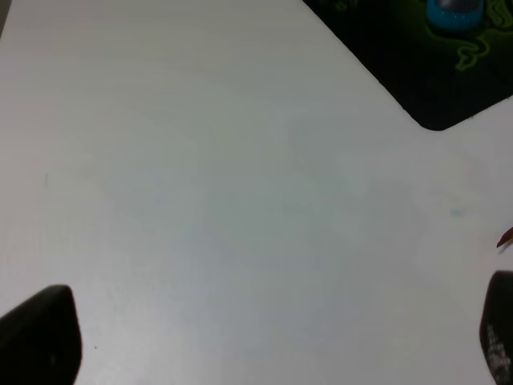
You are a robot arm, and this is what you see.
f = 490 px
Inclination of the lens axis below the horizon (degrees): 58
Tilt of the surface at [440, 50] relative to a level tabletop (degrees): 1
